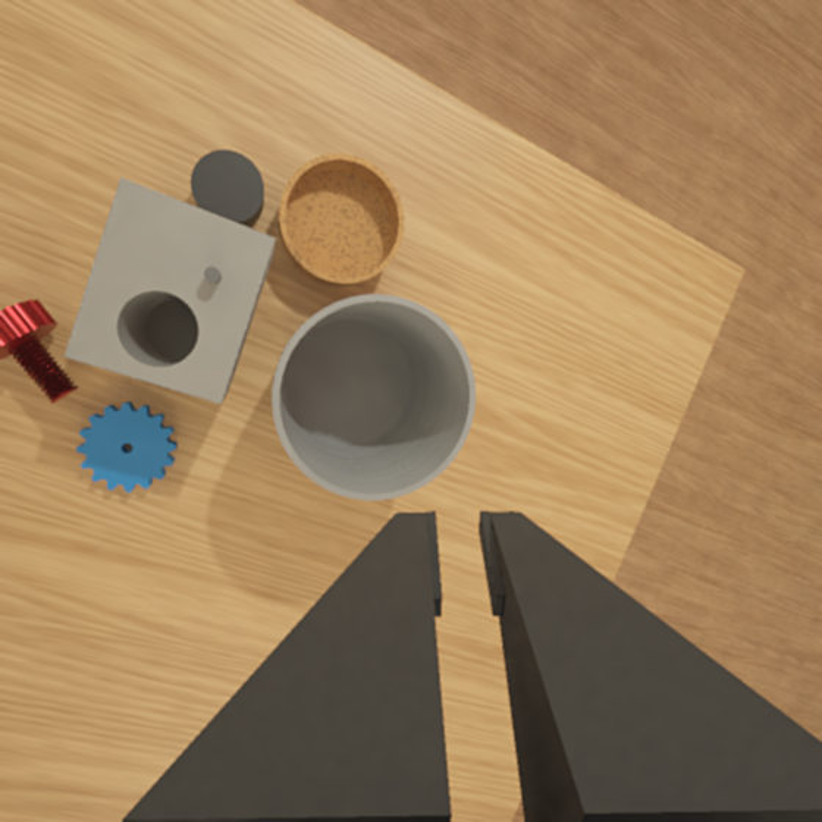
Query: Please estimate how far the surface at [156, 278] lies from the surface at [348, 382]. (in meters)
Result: 0.131
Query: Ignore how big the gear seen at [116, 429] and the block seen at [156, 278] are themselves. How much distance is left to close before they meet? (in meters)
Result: 0.022
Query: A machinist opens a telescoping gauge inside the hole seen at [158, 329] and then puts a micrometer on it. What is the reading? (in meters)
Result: 0.034
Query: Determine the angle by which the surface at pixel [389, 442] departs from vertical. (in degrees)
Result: 6
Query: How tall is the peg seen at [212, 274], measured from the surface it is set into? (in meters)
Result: 0.010
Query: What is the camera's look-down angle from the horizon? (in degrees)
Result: 73
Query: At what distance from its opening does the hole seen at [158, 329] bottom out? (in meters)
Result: 0.065
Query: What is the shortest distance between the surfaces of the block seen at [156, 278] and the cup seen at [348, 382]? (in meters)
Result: 0.019
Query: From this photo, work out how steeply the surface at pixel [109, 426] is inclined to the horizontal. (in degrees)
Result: 1
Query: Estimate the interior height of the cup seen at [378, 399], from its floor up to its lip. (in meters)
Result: 0.090
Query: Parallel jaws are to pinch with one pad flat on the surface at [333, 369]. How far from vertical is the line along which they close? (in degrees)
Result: 0
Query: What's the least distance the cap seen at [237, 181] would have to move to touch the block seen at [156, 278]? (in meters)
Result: 0.005
